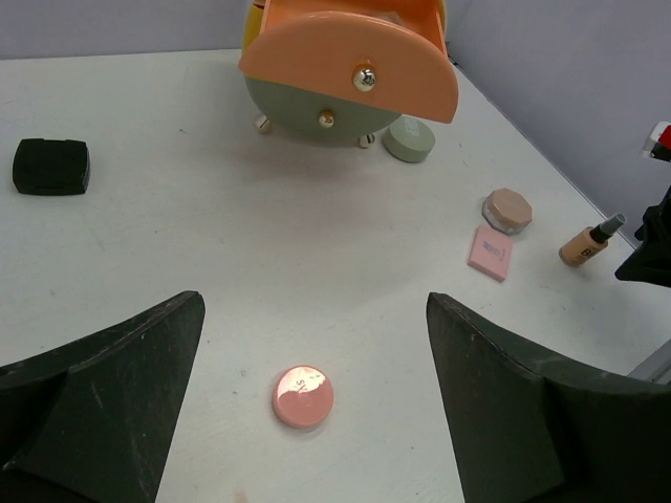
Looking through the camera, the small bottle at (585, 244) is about 56.3 centimetres away.
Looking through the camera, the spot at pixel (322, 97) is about 46.6 centimetres away.
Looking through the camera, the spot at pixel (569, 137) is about 75.6 centimetres away.
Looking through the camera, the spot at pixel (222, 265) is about 44.3 centimetres away.
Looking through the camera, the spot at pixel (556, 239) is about 62.1 centimetres away.
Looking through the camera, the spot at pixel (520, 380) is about 7.7 centimetres away.
